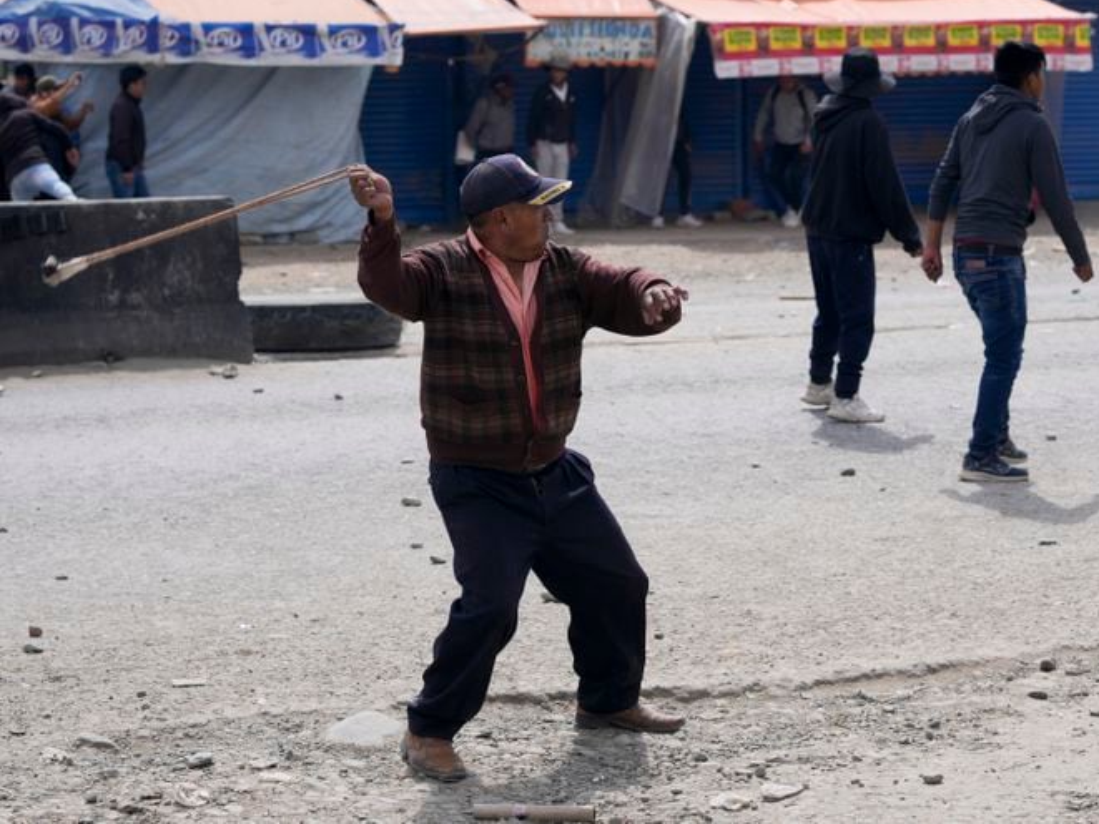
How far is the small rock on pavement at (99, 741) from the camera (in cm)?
524.6
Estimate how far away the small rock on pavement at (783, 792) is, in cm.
495.5
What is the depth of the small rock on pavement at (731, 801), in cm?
489.1
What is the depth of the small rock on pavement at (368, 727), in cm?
535.5
